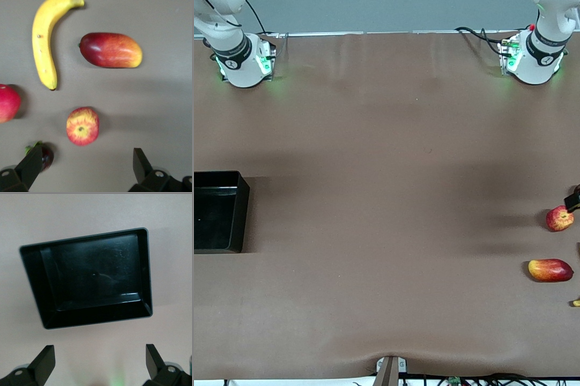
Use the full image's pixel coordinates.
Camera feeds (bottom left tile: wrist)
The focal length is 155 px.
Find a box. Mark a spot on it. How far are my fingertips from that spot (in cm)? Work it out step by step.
Where the fingertips would meet: pixel (100, 347), depth ≈ 16.4 cm
Box: pixel (147, 274), depth ≈ 42.5 cm
Forward = object depth - fingertip depth = 42.5 - 16.4 = 26.1 cm
Right of the fingertips ≈ 11.2 cm
Down from the fingertips ≈ -10.5 cm
Straight-line distance = √(forward² + right² + down²) = √(26.1² + 11.2² + (-10.5)²) = 30.3 cm
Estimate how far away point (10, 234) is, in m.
0.46
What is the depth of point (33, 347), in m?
0.60
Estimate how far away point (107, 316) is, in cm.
45.9
